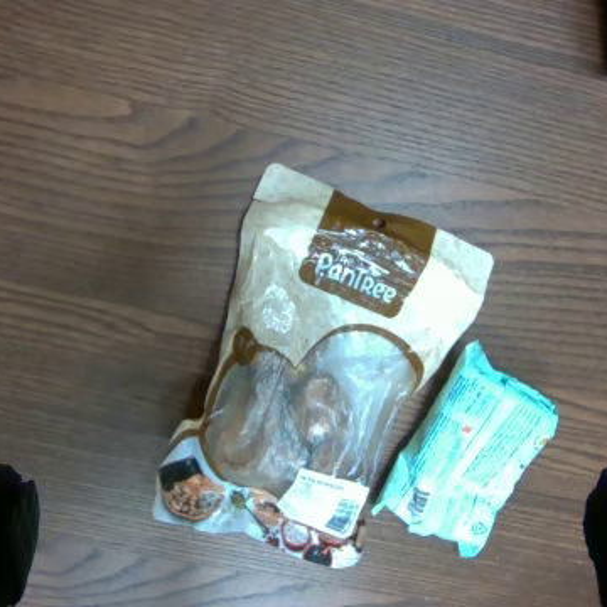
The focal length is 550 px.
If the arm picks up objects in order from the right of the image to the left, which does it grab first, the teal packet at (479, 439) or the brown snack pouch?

The teal packet

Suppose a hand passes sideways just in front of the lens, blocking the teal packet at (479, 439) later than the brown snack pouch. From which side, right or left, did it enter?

Left

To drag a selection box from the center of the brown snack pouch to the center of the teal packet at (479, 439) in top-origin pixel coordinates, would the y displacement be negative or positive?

Positive

